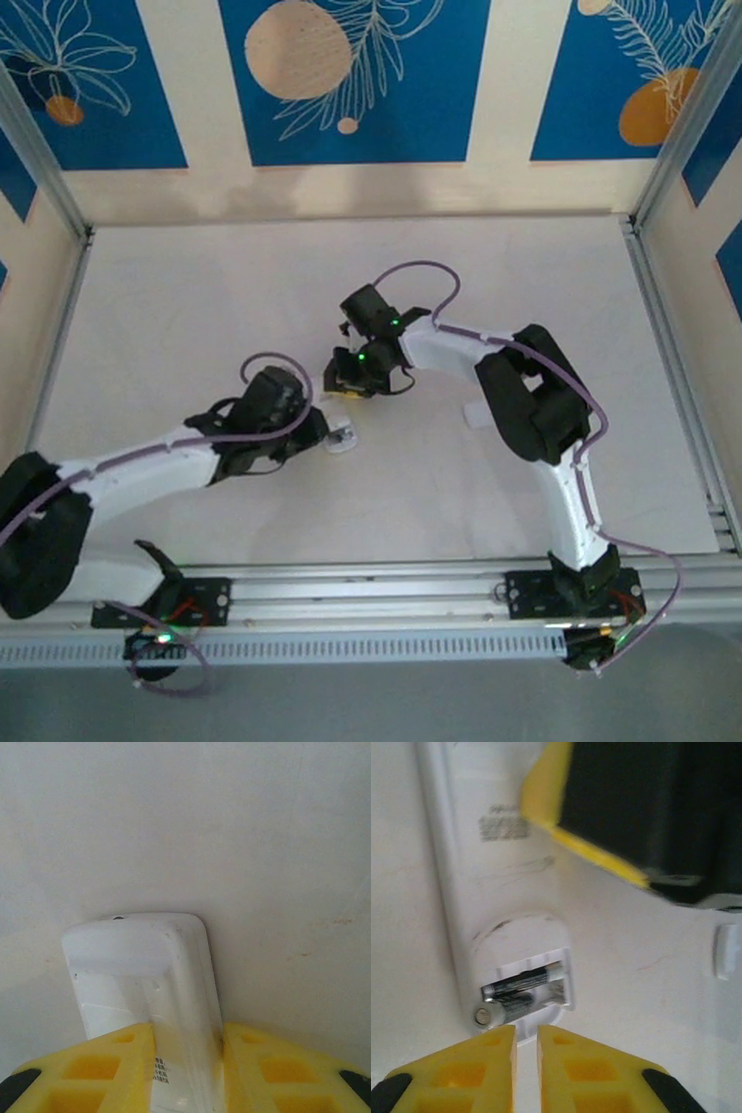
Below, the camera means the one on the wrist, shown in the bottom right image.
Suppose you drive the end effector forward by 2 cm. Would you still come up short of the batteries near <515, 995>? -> yes
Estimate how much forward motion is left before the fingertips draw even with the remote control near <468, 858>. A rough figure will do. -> The remote control near <468, 858> is 5 cm ahead.
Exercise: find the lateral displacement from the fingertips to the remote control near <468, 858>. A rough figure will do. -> Maybe 2 cm to the left.
